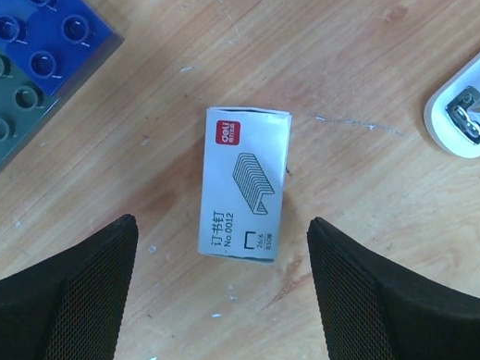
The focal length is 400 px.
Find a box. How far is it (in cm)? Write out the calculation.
Location: (247, 131)
Opposite edges: (234, 257), (250, 108)
Size in the image = sqrt((250 - 234)^2 + (257 - 108)^2) = 150 px
Actual size: about 5.5 cm
Distance = focal length * actual size / size in the image = 400 * 5.5 / 150 = 14.7 cm
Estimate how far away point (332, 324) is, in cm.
11.6
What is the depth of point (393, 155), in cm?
16.0
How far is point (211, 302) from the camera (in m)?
0.17
